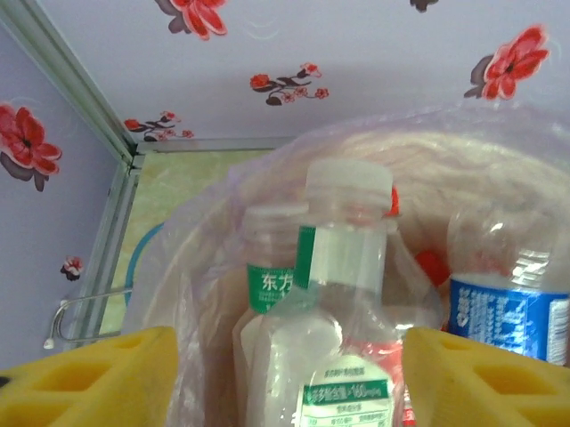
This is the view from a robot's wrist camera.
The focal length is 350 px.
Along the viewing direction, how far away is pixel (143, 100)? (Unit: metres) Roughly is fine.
0.54
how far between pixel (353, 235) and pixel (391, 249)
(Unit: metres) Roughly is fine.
0.06
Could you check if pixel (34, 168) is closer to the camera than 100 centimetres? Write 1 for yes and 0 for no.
1
